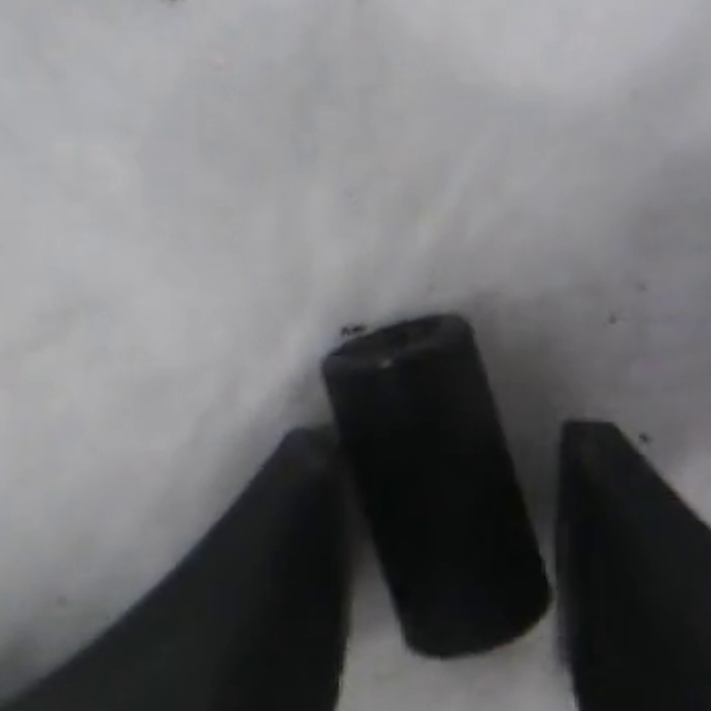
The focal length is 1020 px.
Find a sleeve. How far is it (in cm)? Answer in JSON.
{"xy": [430, 511], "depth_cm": 11.2}
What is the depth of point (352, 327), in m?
0.12
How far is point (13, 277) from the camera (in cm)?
11.6
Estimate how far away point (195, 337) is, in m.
0.12
